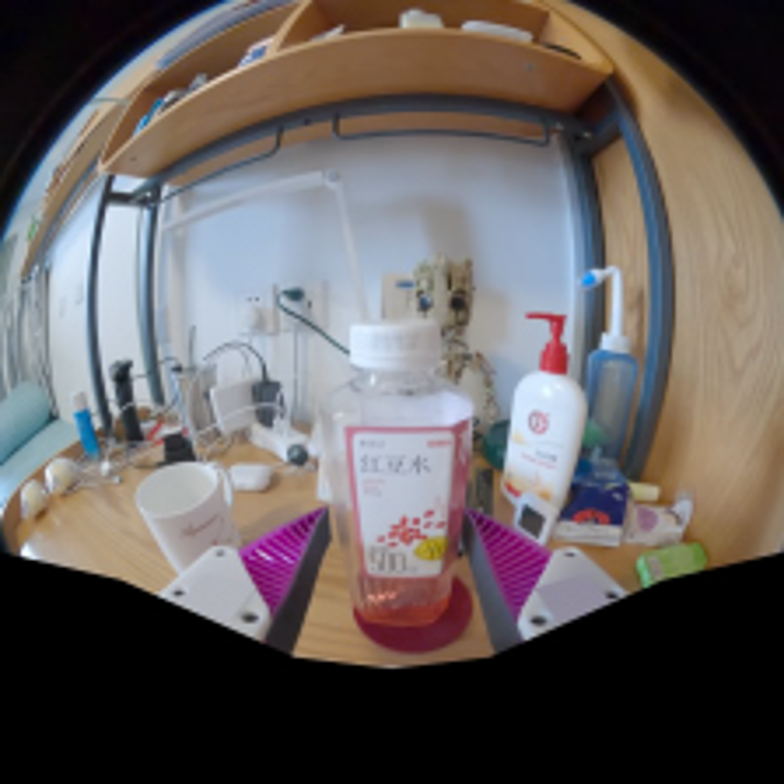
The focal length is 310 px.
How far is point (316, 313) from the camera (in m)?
0.47
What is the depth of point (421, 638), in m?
0.15
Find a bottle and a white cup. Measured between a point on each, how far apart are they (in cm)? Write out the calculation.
Bottle: pixel (397, 439), depth ≈ 11.6 cm
White cup: pixel (190, 509), depth ≈ 15.4 cm
Offset across the image ≈ 14.4 cm
Depth offset = 15.4 − 11.6 = 3.8 cm
Straight-line distance = √(offset across the image² + depth offset²) = √(14.4² + 3.8²) = 14.9 cm
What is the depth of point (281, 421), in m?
0.41
